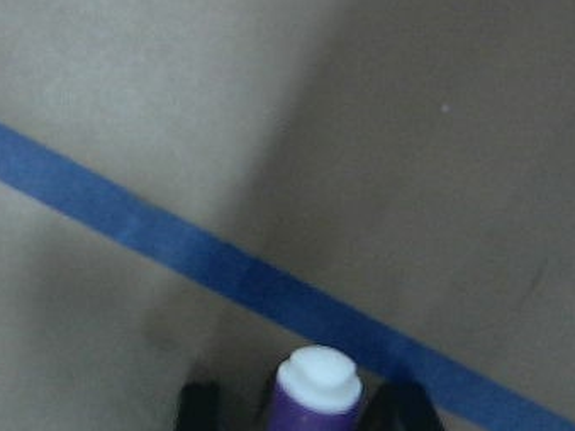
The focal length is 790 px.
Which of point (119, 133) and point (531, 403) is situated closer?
point (119, 133)

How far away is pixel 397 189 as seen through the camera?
0.467ft

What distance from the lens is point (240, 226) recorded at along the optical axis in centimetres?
14.4

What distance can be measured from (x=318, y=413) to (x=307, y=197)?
3.8 cm

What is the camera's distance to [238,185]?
0.462 ft

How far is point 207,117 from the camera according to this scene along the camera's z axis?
136 millimetres

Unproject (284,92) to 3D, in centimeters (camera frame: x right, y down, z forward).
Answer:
(-0.1, -2.1, 13.5)

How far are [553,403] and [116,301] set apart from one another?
8.7 cm

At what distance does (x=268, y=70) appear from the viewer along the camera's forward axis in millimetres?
134

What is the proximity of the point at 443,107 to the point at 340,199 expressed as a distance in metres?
0.024

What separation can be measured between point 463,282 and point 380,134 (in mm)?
33

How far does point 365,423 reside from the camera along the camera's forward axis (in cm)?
15.9

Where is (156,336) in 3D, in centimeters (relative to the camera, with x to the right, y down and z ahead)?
(-2.5, 2.3, 15.0)

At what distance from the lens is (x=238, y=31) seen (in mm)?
131

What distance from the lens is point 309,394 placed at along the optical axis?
0.144 meters

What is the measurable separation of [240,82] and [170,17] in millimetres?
16

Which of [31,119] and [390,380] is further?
[390,380]

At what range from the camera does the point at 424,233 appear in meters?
0.146

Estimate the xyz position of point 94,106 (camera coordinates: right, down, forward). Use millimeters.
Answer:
(-34, -19, 134)
